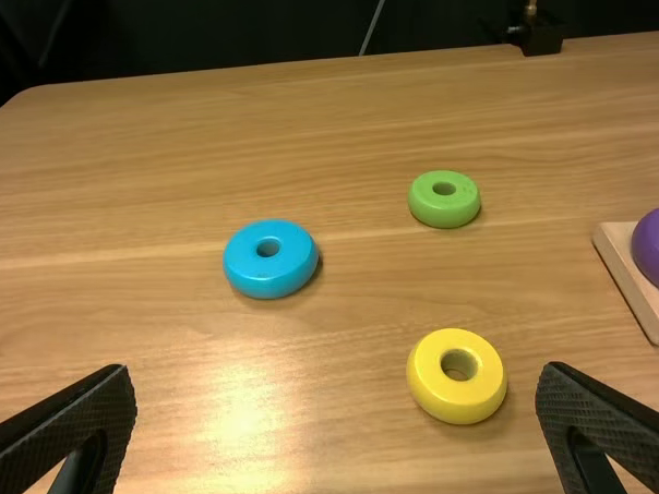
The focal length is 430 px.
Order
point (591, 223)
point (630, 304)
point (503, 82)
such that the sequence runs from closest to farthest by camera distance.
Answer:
point (630, 304), point (591, 223), point (503, 82)

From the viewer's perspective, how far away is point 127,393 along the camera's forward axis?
0.079m

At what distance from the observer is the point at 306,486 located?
0.193 metres

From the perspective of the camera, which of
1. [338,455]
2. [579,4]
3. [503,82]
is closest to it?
[338,455]

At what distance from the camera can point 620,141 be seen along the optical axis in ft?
1.232

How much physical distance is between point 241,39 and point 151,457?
551 millimetres

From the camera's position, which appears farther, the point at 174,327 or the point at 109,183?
the point at 109,183

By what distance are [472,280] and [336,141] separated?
204 mm

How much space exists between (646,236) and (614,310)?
0.151 feet

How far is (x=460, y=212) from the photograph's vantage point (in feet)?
0.980

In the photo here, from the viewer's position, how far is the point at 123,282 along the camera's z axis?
0.965 ft

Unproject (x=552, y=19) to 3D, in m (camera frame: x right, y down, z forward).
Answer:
(0.277, -0.283, 0.520)

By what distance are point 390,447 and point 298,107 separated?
0.371 meters

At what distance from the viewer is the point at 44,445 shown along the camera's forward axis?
0.202 feet

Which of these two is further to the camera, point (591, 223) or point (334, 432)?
point (591, 223)

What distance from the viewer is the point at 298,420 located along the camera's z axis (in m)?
0.215

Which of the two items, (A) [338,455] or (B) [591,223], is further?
(B) [591,223]

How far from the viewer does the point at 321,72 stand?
53.3 cm

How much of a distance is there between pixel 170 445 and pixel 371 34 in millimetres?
567

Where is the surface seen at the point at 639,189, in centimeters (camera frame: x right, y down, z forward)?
(24.0, -4.5, 32.6)

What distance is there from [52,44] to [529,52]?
2.091 feet

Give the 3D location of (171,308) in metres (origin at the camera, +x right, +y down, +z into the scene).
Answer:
(-0.102, 0.039, 0.275)

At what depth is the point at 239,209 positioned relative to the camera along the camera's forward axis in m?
0.344
